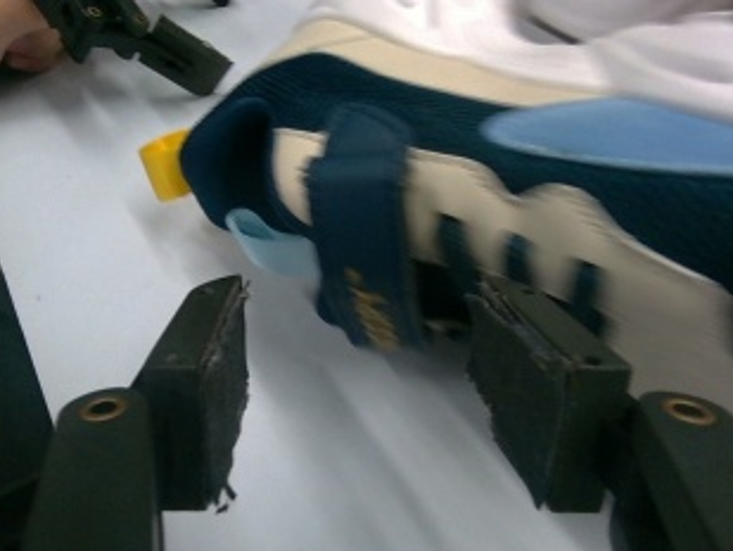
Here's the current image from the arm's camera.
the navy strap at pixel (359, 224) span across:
24 millimetres
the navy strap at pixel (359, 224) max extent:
68 millimetres
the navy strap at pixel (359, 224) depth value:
129 millimetres
